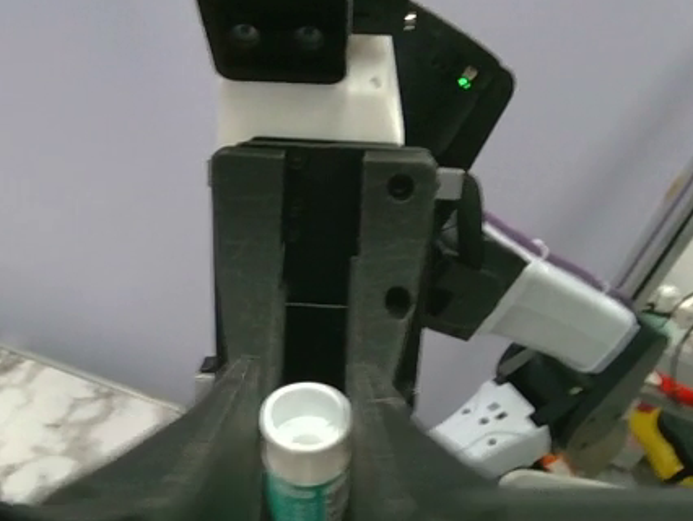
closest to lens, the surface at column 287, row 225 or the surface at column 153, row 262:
surface at column 287, row 225
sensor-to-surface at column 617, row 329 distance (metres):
0.461
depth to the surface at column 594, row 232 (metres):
0.688
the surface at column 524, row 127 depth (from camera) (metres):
0.647
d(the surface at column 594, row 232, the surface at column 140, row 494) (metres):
0.683
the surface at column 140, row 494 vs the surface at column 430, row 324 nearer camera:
surface at column 140, row 494
